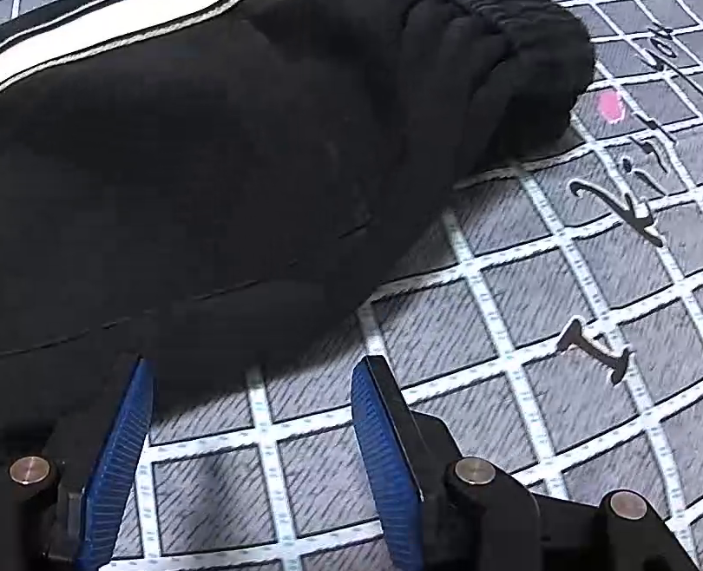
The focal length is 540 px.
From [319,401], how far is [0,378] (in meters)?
0.112

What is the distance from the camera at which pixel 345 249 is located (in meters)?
0.190

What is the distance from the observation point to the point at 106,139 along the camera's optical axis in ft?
0.669

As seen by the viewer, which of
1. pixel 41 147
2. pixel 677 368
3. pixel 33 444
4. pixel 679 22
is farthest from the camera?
pixel 679 22

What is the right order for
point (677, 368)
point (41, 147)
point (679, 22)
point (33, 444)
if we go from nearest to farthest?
point (33, 444) → point (677, 368) → point (41, 147) → point (679, 22)

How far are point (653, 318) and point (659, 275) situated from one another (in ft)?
0.065

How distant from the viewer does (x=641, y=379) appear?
0.170 m

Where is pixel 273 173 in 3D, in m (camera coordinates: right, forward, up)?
(-0.029, 0.198, 0.042)

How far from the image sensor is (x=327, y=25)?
21.4 centimetres

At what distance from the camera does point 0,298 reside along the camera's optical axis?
0.568 ft

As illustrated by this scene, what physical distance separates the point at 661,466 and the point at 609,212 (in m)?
0.104

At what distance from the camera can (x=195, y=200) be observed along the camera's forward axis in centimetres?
19.4

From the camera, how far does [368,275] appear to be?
18.6 centimetres

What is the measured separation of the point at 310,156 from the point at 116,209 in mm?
78

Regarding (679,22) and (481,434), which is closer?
(481,434)

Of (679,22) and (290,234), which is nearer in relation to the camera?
(290,234)

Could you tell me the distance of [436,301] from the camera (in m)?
0.190

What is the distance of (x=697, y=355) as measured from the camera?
172 mm

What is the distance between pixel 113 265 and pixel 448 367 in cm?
12.4

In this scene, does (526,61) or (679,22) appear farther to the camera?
(679,22)

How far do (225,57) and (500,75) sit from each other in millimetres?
120

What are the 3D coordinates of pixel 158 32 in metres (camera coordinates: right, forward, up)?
(-0.090, 0.226, 0.122)

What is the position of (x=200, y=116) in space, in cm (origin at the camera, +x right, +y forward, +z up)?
(-6.1, 20.5, 6.9)
